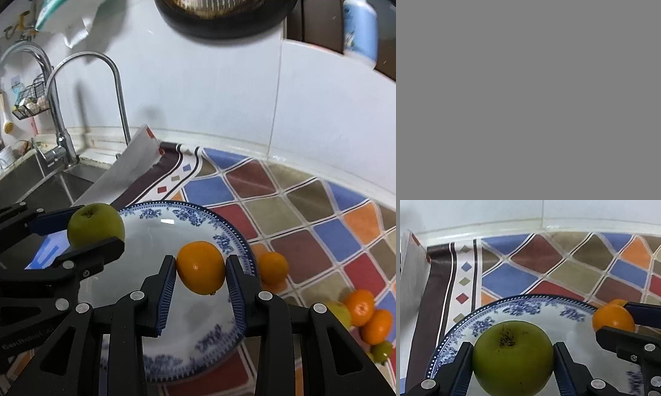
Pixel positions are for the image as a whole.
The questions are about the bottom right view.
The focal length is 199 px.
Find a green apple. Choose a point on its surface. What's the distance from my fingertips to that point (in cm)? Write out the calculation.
Where the fingertips would meet: pixel (512, 347), depth ≈ 13.1 cm
Green apple: pixel (513, 361), depth ≈ 9.6 cm
Forward = object depth - fingertip depth = 9.6 - 13.1 = -3.5 cm
Right of the fingertips ≈ 0.1 cm
Down from the fingertips ≈ -0.2 cm
Total distance = sqrt(forward^2 + right^2 + down^2) = sqrt((-3.5)^2 + 0.1^2 + (-0.2)^2) = 3.5 cm
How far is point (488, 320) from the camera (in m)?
0.22
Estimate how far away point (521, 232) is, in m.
0.32
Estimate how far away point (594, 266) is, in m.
0.33
